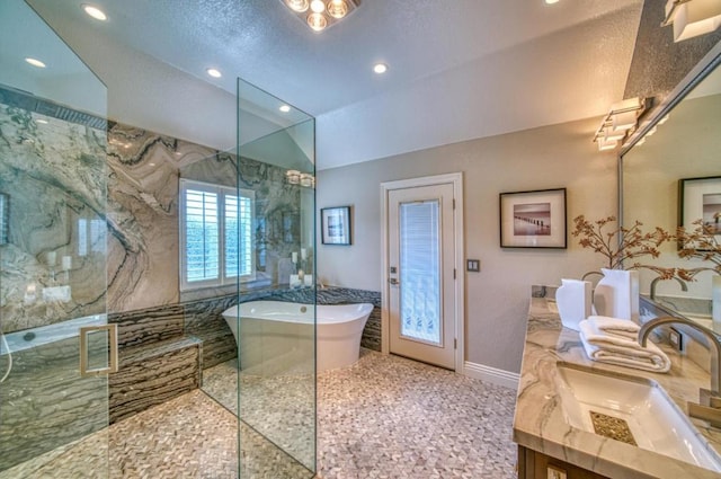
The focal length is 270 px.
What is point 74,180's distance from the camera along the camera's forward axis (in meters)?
2.22

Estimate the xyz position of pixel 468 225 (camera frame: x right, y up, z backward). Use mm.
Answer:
(1154, 145, -2848)

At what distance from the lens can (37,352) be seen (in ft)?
6.40

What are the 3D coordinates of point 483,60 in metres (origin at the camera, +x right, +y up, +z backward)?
(0.97, 1.41, -2.09)

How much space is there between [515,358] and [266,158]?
10.4 ft

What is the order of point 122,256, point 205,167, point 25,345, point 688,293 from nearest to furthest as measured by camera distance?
point 688,293 < point 25,345 < point 122,256 < point 205,167

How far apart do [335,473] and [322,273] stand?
2.59 meters

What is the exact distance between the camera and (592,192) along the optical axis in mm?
2281

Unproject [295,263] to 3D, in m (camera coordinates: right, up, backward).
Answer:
(-0.73, -0.27, -2.99)

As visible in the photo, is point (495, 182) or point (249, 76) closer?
point (249, 76)

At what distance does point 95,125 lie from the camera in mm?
2314

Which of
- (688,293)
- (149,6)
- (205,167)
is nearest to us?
(688,293)

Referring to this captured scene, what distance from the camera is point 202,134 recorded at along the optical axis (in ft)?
9.86

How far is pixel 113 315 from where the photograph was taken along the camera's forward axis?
2525 millimetres

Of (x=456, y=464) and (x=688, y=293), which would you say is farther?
(x=456, y=464)

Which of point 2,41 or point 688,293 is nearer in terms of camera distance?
point 688,293

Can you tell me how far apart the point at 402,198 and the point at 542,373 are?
239 cm

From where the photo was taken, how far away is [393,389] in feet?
8.52

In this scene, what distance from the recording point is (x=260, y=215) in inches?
110

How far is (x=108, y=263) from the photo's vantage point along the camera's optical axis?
254cm

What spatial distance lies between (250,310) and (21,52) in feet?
8.30

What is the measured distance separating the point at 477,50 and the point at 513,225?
155 centimetres

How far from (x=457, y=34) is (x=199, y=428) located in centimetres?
344
